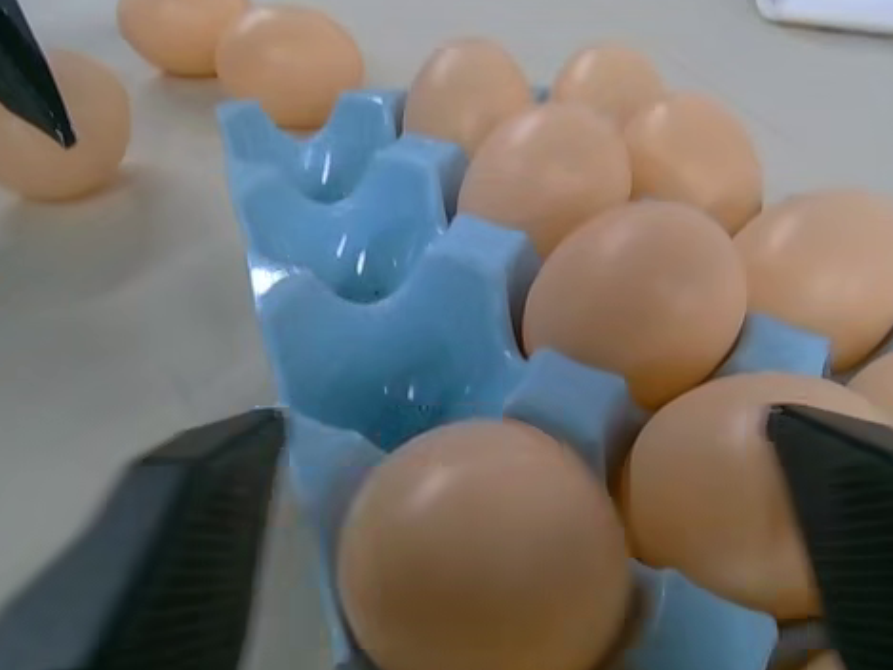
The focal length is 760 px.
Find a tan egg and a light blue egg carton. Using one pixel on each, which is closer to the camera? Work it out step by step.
Tan egg: pixel (636, 297), depth ≈ 14.6 cm
Light blue egg carton: pixel (364, 227), depth ≈ 19.7 cm
Depths: 14.6 < 19.7
Closer to the camera: tan egg
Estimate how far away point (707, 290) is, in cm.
14.7
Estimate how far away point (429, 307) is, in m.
0.16
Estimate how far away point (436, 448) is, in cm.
11.0
